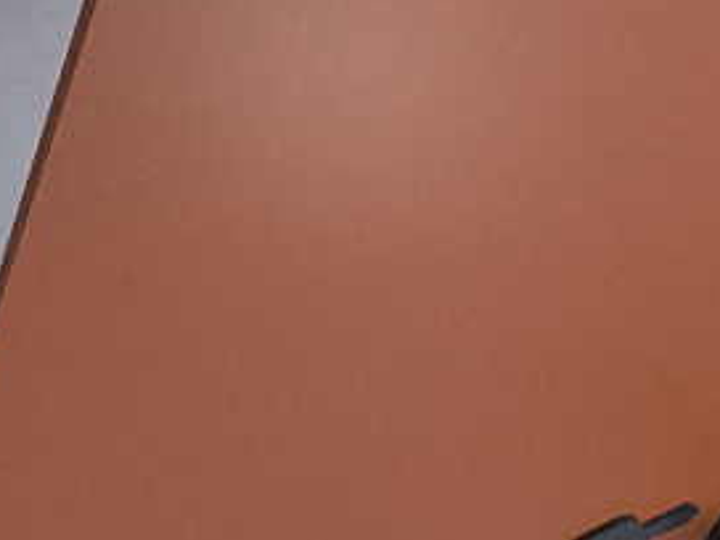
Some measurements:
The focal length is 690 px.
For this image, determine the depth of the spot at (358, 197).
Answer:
Seen from the camera, the spot at (358, 197) lies at a depth of 5.7 inches.
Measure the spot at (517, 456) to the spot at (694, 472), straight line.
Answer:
The distance from the spot at (517, 456) to the spot at (694, 472) is 2.5 inches.
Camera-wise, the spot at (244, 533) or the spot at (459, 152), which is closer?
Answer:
Depth-wise, of the spot at (244, 533) and the spot at (459, 152), the nearer is the spot at (459, 152).
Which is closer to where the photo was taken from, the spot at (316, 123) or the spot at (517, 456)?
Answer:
Of the spot at (316, 123) and the spot at (517, 456), the shallower in depth is the spot at (316, 123).
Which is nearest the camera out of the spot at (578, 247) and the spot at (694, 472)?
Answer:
Comparing the spot at (578, 247) and the spot at (694, 472), the smaller distance from the camera belongs to the spot at (578, 247).
